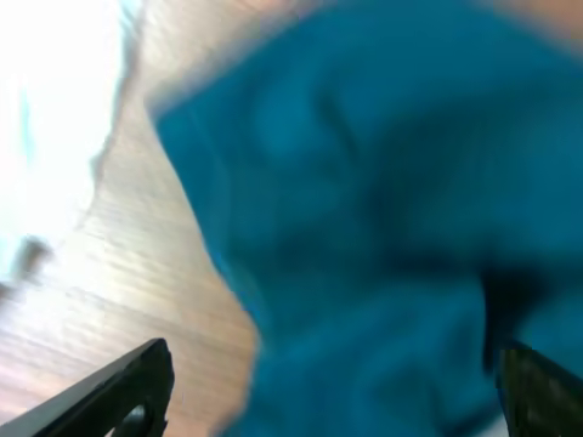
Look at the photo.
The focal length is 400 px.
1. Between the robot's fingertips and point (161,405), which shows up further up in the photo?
the robot's fingertips
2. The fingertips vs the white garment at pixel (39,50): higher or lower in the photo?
lower
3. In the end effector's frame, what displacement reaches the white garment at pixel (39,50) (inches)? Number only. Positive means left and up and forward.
4.3, 2.6, 3.3
